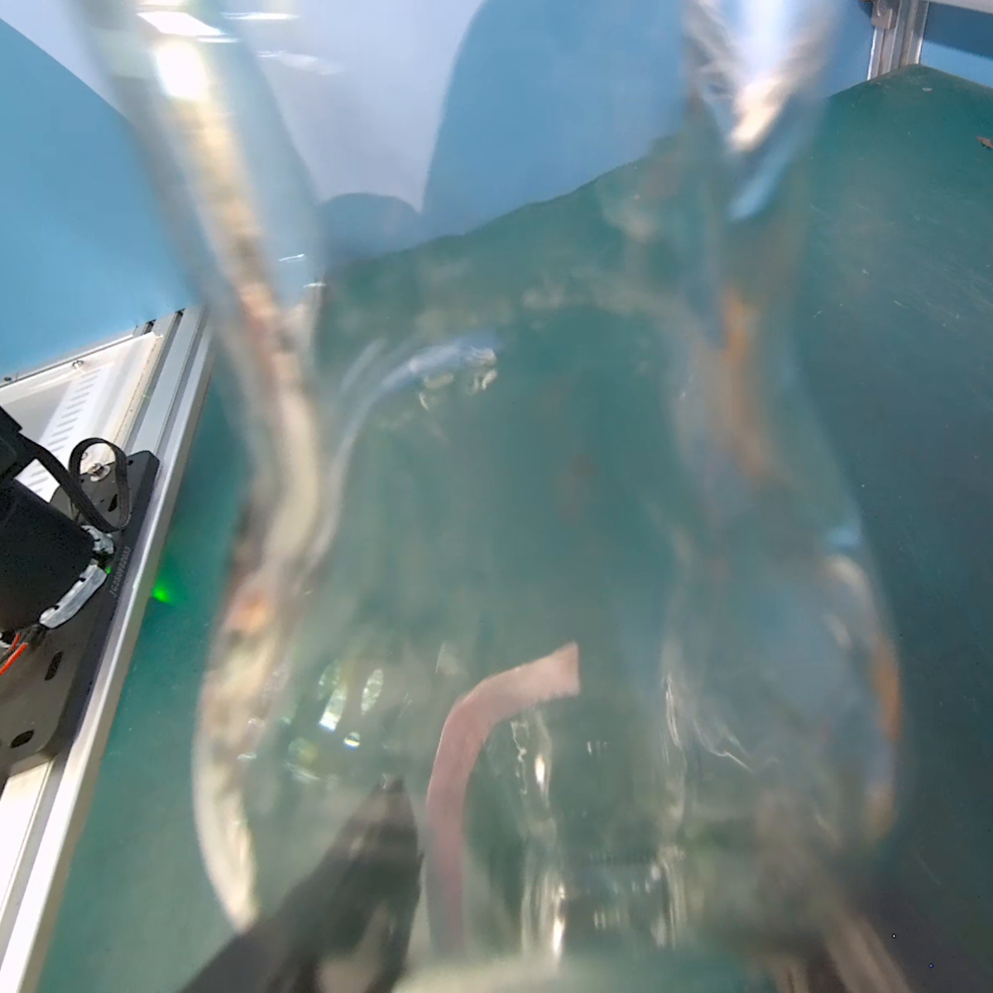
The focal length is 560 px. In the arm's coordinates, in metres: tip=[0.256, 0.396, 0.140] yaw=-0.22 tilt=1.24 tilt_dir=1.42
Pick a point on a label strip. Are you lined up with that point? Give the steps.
Label strip: at (467, 757)
Spot straight below the gripper: (648, 910)
Error right in the image ≈ -0.073 m
Error up in the image ≈ 0.049 m
Image right, in the arm's axes = (cos(yaw), sin(yaw)) = (cos(-0.22), sin(-0.22)) = (0.976, -0.218)
Image up, in the arm's axes = (-sin(yaw), cos(yaw)) = (0.218, 0.976)
Move = error right × image right + error up × image up = -0.073 × (0.976, -0.218) + 0.049 × (0.218, 0.976) = (-0.061, 0.064) m
Goal = tip + move = (0.256, 0.396) + (-0.061, 0.064) = (0.195, 0.460) m
Distance to move = √((-0.061)² + 0.064²) = 0.088 m
Lined up (within 0.02 m)? 0.088 ≥ 0.02, so no
